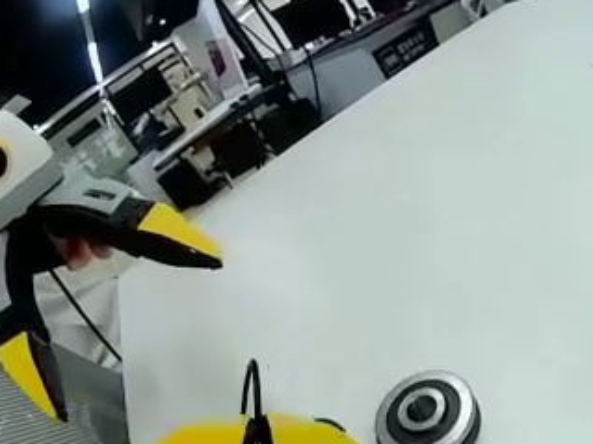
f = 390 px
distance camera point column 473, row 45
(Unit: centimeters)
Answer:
Looks like 66.6 cm.
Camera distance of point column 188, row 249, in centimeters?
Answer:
Maybe 18.3 cm.
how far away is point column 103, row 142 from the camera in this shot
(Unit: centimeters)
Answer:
It's about 394.1 cm away.
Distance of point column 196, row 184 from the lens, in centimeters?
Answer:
337.3 cm, roughly.
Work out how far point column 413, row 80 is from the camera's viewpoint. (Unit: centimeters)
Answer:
It's about 64.9 cm away.
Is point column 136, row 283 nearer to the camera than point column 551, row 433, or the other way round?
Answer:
Point column 551, row 433 sits closer.
